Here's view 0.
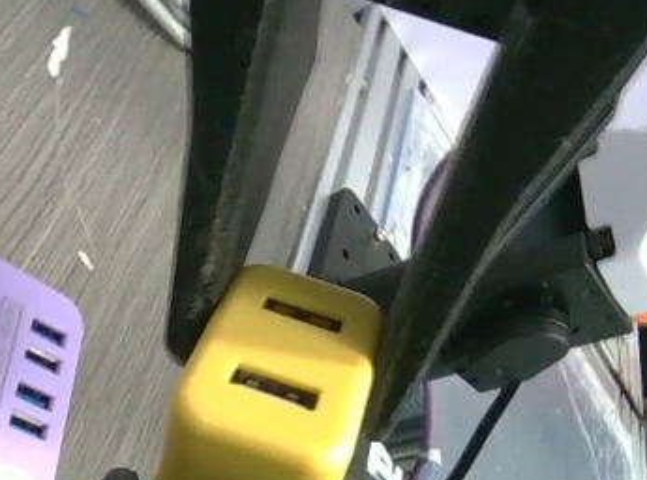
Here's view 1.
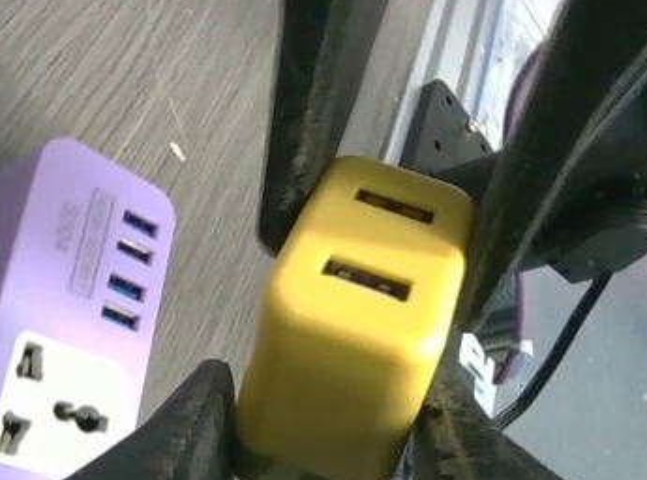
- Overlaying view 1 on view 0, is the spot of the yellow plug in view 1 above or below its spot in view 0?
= above
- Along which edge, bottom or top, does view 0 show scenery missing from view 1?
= top
